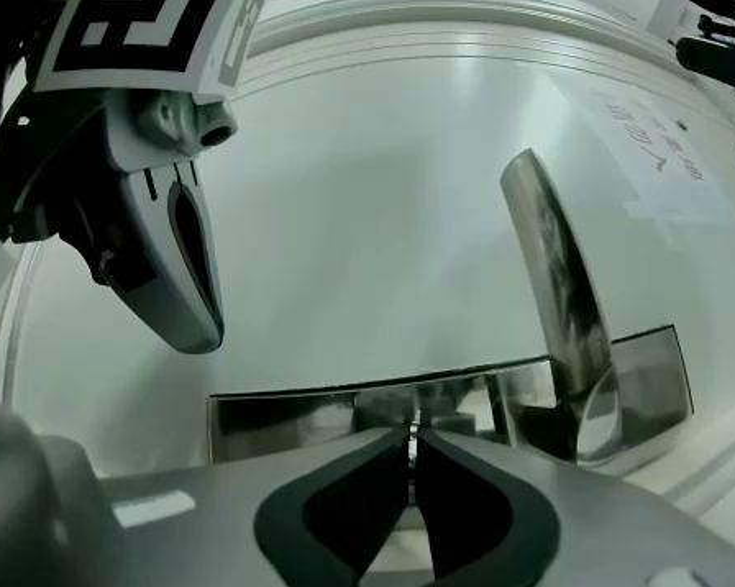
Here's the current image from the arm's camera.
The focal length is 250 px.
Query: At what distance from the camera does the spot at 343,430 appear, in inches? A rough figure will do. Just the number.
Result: 5
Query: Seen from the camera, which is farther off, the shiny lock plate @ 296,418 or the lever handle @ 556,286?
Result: shiny lock plate
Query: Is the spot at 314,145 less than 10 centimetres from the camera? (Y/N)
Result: N
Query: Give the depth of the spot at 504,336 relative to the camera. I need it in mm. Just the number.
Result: 131
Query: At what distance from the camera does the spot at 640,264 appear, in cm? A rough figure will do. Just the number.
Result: 12
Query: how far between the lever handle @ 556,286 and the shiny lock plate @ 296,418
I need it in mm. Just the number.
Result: 152
